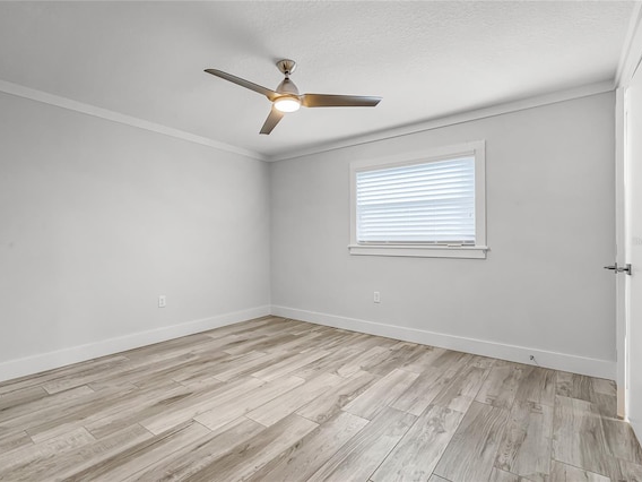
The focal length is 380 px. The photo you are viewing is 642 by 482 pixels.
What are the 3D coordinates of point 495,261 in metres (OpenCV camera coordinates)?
(1.64, 0.20, 3.58)

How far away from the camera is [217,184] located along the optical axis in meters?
4.68

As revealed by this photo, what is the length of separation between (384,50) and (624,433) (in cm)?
279

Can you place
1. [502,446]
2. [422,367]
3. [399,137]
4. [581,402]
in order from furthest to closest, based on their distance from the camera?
[399,137], [422,367], [581,402], [502,446]

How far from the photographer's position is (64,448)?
207cm

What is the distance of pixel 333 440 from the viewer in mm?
2177

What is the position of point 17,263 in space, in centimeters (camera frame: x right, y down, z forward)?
(-251, 18, 303)

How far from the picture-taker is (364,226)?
450cm

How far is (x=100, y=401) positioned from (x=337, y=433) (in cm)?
171

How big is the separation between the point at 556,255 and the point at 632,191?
42.0 inches

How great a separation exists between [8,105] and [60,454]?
2720mm

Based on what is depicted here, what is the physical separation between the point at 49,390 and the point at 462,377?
322 centimetres

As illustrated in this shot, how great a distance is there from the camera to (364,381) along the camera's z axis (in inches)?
118

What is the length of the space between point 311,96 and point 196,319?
9.90 feet

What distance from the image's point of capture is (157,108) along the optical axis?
3536 millimetres

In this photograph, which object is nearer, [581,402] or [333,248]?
[581,402]

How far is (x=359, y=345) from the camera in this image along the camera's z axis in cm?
396

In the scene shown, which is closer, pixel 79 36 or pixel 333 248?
pixel 79 36

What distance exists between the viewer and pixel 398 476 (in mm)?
1884

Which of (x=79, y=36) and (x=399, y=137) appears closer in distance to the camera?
(x=79, y=36)

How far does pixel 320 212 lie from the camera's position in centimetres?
491

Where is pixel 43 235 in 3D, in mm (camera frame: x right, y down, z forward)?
(-2405, -44, 3184)

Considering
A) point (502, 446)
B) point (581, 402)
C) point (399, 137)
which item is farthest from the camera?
point (399, 137)
